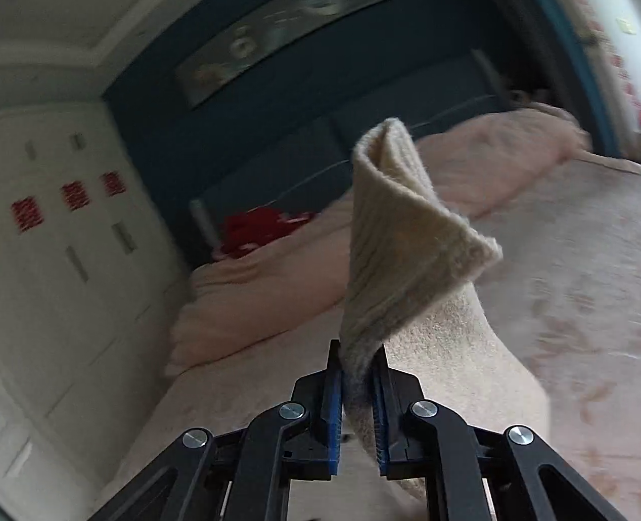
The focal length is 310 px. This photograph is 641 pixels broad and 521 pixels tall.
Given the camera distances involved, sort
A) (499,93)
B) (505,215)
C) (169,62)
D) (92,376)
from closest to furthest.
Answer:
(505,215), (92,376), (499,93), (169,62)

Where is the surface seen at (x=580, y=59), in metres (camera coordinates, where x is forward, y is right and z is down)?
(0.859, 1.168, -0.979)

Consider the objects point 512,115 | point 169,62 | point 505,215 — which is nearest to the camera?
point 505,215

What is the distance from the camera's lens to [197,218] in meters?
1.809

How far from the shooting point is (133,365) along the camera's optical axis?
139.1cm

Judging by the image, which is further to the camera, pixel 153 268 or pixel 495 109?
pixel 153 268

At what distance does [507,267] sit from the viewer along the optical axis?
0.544 meters

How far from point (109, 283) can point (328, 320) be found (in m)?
1.391

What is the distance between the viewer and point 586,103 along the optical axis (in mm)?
942

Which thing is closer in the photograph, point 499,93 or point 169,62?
point 499,93

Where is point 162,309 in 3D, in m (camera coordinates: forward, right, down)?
(1.760, -0.984, 0.290)

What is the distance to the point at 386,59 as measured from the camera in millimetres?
1438

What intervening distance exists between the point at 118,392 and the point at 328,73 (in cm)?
198.0

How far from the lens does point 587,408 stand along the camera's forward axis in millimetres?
214

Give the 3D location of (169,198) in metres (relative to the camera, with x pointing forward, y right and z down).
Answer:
(1.960, -1.042, -0.430)

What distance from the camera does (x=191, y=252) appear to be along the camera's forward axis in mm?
2058

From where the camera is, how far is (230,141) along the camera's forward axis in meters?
1.750

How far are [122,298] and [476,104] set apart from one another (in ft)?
7.165

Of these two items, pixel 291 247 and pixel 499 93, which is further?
pixel 499 93

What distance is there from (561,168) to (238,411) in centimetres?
119.1

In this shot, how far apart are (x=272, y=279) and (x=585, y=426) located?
832 millimetres

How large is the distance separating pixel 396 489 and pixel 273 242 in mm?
1041

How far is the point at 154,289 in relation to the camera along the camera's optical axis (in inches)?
69.91
